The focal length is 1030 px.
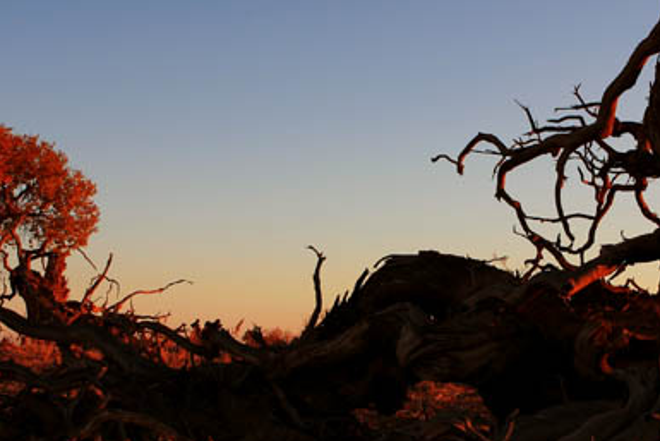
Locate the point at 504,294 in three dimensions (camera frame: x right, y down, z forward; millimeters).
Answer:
(1365, 575, 7939)

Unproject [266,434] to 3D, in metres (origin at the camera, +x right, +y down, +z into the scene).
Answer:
(-0.47, 1.63, 7.87)

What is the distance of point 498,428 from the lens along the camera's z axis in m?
7.61

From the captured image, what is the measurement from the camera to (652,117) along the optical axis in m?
8.58

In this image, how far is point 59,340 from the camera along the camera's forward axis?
349 inches

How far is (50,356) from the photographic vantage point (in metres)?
17.3

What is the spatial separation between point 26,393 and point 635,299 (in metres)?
4.95

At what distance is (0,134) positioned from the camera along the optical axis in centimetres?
2519

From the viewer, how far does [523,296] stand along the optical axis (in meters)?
7.73

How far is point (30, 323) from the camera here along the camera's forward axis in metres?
9.00

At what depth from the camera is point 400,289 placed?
8.62 m

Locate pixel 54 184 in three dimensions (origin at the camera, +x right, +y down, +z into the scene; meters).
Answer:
(-6.46, -0.83, 25.20)

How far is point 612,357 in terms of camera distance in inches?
319
